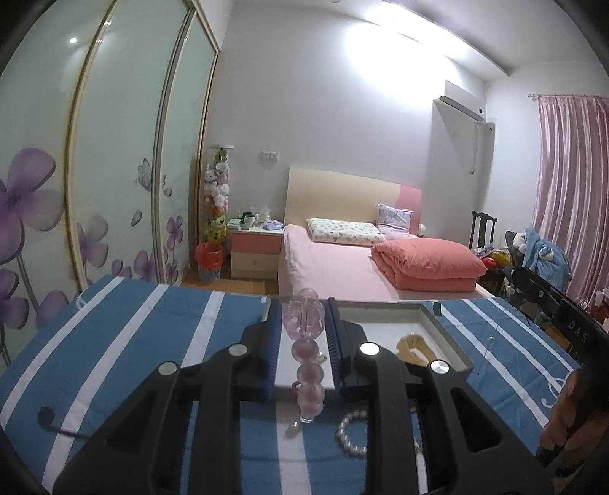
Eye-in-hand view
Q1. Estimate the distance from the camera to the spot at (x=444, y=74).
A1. 6.4 ft

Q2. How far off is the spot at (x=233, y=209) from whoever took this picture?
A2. 7.2 ft

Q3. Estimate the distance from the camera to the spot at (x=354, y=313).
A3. 1.4 ft

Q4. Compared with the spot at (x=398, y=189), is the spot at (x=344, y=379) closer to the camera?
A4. yes

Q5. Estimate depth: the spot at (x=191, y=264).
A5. 6.8 ft

